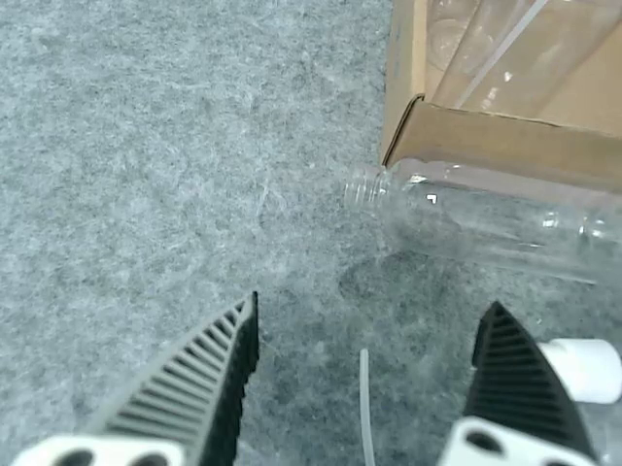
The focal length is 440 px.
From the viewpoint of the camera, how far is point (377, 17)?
29.8 cm

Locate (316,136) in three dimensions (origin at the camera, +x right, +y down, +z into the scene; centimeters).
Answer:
(0.3, -5.5, 24.1)

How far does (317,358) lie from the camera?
18.1cm

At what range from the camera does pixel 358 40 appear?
28.6 centimetres

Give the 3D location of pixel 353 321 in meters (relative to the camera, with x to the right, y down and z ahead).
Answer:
(0.018, 0.037, 0.189)

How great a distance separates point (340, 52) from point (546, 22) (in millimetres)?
118

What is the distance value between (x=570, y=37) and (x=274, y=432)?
0.714 ft

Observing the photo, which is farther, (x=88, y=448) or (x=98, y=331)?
(x=98, y=331)

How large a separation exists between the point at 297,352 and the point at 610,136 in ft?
0.502

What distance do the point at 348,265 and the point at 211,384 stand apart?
116 millimetres

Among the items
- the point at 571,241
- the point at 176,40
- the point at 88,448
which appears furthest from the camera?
the point at 176,40

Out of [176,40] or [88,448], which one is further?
[176,40]

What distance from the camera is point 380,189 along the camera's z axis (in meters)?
0.174

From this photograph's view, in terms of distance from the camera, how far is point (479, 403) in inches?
3.44

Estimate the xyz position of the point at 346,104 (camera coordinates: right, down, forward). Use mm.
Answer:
(21, -77, 256)

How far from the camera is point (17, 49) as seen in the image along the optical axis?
268mm

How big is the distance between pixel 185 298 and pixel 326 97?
0.464ft

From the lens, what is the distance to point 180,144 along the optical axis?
23.6 centimetres

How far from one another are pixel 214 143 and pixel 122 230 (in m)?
0.067

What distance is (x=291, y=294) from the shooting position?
0.194 m

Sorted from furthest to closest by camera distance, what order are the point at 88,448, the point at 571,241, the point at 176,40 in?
1. the point at 176,40
2. the point at 571,241
3. the point at 88,448

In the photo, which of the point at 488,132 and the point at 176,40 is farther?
the point at 176,40

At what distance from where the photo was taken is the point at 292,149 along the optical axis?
0.776 feet
